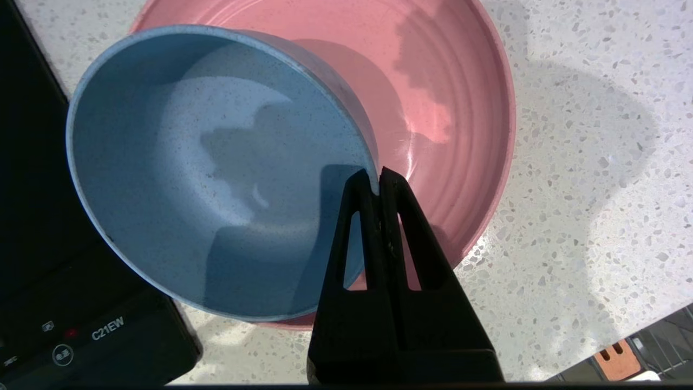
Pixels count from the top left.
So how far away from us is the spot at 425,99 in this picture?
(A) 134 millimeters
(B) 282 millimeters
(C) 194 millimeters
(C) 194 millimeters
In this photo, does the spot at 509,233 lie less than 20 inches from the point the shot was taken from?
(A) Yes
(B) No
(A) Yes
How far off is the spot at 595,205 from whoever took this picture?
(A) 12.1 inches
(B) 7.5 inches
(B) 7.5 inches
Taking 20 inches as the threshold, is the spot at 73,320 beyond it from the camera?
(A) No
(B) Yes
(A) No
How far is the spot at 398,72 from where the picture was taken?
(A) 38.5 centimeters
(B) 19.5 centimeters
(B) 19.5 centimeters
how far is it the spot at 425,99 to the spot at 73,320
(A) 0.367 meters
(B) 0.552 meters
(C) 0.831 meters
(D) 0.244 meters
(D) 0.244 meters
